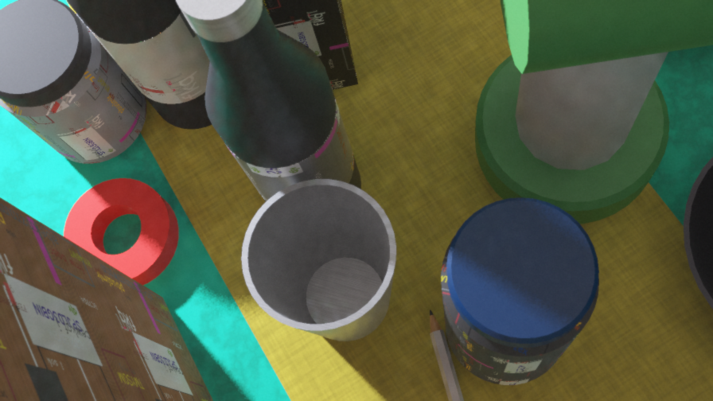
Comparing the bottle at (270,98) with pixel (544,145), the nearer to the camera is the bottle at (270,98).
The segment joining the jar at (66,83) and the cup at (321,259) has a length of 17.5 cm.
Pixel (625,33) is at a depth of 31.6 cm.
